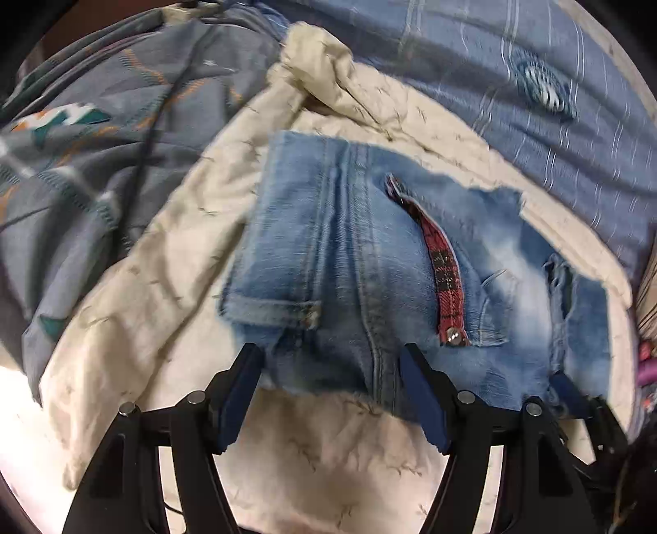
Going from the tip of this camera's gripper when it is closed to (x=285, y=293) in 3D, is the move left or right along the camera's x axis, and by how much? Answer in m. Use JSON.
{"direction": "left", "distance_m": 0.019}

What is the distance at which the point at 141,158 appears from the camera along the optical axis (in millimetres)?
131

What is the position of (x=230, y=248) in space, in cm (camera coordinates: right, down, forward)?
(-6.9, -2.4, 16.9)

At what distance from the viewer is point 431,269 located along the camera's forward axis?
13.5cm

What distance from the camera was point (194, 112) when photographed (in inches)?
6.22

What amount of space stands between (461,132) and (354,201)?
30.5cm

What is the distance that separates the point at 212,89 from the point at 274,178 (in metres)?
0.137

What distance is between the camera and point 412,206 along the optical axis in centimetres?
15.0

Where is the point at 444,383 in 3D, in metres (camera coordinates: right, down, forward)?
(0.044, 0.037, 0.081)

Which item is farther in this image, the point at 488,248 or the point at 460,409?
the point at 488,248

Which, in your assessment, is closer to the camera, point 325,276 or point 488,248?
point 325,276

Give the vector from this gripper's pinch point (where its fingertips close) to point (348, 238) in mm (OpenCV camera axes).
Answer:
(12, -58, 5)

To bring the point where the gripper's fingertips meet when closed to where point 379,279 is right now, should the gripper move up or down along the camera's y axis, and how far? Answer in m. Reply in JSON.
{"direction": "up", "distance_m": 0.036}

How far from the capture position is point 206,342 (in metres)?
0.142

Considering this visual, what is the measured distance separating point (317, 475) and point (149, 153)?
0.250 meters

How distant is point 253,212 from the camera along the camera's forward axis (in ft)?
0.454

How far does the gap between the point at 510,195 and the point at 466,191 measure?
0.073m

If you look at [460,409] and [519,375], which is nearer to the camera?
[460,409]

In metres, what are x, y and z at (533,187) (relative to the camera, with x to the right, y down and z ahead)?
(0.339, -0.155, 0.288)

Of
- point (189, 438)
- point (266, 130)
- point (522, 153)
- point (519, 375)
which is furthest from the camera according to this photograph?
point (522, 153)

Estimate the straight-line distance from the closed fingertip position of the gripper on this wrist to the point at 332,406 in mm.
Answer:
43

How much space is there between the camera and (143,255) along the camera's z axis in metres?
0.125

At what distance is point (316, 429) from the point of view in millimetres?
133

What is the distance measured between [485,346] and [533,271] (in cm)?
14.3

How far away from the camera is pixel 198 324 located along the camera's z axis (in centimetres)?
14.6

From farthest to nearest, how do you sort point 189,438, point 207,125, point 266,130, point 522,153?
point 522,153 > point 266,130 > point 207,125 > point 189,438

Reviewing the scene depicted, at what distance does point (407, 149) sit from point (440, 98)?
0.139 m
